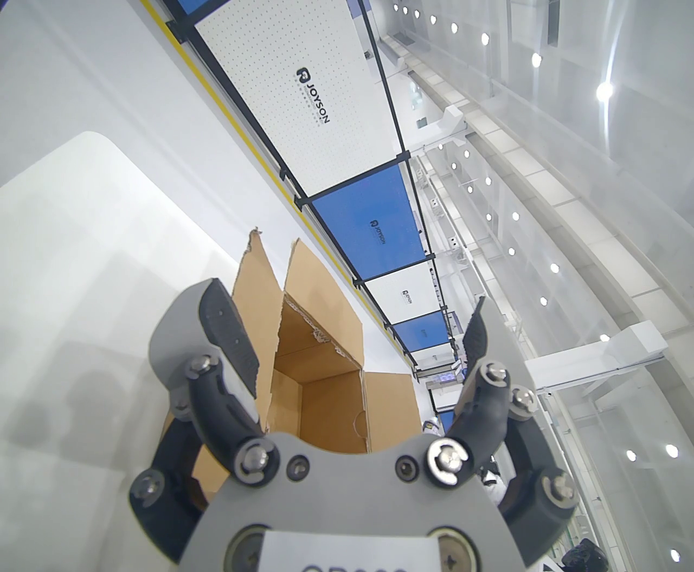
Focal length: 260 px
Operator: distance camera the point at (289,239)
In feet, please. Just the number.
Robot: 7.3
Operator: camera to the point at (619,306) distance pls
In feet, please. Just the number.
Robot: 15.3
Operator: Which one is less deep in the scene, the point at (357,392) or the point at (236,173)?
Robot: point at (357,392)
